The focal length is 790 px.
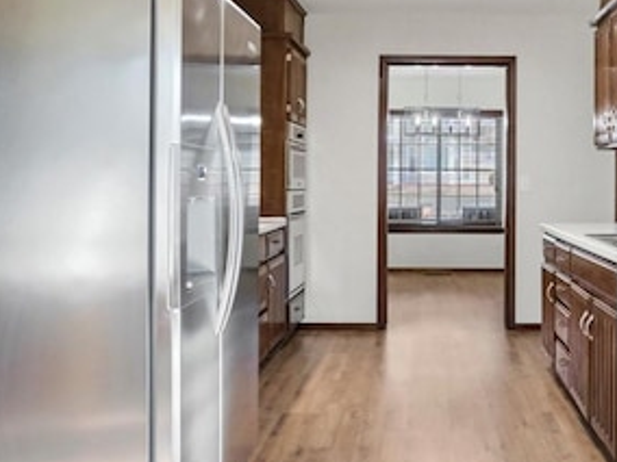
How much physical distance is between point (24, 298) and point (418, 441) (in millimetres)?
1962

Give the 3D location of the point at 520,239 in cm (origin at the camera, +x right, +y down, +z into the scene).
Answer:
(163, 7, 593)

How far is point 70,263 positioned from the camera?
222 cm

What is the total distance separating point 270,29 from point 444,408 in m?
2.80

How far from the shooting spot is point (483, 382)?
4513mm

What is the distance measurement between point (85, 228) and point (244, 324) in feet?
2.92

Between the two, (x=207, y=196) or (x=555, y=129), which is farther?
(x=555, y=129)

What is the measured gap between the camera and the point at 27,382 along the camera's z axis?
2.25 metres

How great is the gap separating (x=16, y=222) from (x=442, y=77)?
8330mm

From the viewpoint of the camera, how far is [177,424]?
228 centimetres

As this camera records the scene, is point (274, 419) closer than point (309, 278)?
Yes

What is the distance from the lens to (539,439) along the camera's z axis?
3494mm

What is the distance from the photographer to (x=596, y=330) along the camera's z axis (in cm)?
318

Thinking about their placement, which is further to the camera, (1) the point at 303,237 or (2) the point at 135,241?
(1) the point at 303,237

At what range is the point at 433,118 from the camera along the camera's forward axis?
33.5 ft

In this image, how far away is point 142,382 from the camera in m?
2.24

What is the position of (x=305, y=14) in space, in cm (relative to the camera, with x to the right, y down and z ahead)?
(-1, -165, 603)

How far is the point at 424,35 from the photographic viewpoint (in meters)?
5.97

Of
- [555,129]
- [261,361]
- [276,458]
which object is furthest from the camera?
[555,129]

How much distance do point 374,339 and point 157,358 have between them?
3.75m

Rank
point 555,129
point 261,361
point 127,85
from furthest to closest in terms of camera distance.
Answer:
point 555,129 > point 261,361 > point 127,85

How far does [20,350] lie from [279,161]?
3.29 metres

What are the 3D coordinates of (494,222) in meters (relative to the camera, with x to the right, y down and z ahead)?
(2.41, -0.11, 10.07)
